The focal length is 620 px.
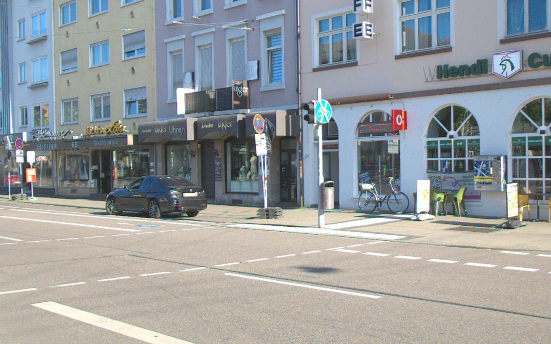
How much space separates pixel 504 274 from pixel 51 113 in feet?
118

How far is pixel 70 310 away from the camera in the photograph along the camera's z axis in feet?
22.4

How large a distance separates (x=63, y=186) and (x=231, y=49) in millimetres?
16839

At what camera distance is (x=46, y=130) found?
136 feet

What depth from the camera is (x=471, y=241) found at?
494 inches

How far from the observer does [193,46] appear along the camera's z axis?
29198mm

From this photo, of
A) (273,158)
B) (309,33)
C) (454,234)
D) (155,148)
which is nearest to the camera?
(454,234)

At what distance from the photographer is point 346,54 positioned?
22.8 meters

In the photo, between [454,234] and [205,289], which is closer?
[205,289]

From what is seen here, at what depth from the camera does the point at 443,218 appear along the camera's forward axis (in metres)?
17.2

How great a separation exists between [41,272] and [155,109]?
2291 cm

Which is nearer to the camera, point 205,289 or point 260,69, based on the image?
point 205,289

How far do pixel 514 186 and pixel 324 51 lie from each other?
10687mm

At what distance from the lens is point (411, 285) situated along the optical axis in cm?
791

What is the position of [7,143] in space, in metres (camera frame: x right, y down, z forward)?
(-15.53, -1.61, 37.06)

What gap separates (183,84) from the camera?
30131mm

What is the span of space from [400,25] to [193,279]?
14.9 m

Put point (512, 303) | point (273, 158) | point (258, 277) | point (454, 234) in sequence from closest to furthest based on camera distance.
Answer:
point (512, 303) < point (258, 277) < point (454, 234) < point (273, 158)

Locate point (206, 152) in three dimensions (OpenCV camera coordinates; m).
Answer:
(-3.16, -0.87, 28.85)

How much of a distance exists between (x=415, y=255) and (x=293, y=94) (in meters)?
14.7

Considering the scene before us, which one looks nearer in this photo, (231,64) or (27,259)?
(27,259)

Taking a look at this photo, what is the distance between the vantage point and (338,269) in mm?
9310

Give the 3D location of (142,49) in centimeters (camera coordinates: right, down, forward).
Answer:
(-747, -654, 3532)
